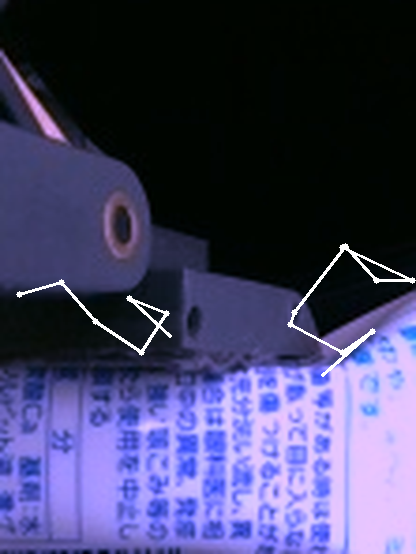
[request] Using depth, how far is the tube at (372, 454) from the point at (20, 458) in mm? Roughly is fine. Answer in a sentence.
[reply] In the real scene, the tube at (372, 454) and the point at (20, 458) are separated by 38 millimeters, point to point.
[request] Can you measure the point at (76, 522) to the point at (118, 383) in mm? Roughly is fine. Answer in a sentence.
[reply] As the crow flies, the point at (76, 522) to the point at (118, 383) is 15 millimeters.
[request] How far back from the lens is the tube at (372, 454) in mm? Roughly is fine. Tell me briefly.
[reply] The tube at (372, 454) is at a depth of 89 millimeters.
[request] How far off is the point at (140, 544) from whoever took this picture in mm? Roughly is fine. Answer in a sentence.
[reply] Seen from the camera, the point at (140, 544) lies at a depth of 86 millimeters.
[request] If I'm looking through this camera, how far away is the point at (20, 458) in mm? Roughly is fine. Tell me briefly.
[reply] The point at (20, 458) sits 86 millimeters from the camera.
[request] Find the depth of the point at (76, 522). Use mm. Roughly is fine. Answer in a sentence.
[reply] Relative to the camera, the point at (76, 522) sits at a depth of 86 millimeters.
